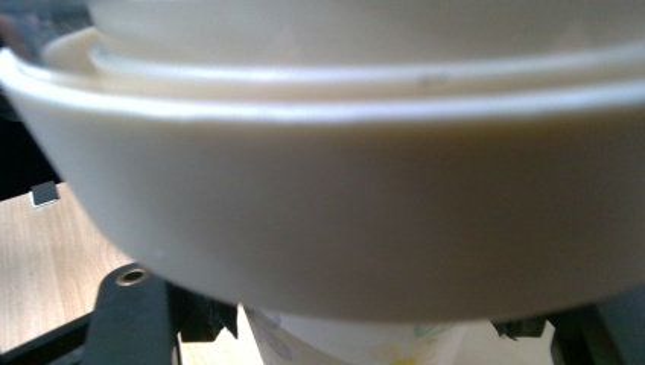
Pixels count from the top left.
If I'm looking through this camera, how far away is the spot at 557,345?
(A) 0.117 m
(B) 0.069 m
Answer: (B)
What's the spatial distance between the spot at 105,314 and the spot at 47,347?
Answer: 0.015 m
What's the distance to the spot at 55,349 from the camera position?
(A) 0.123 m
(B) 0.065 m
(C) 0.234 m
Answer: (B)
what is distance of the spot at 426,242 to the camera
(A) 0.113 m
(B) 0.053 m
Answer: (B)
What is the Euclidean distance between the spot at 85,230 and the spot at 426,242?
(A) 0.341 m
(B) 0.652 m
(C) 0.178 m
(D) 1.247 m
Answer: (A)
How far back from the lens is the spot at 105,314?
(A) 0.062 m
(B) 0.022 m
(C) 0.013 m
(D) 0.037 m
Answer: (A)
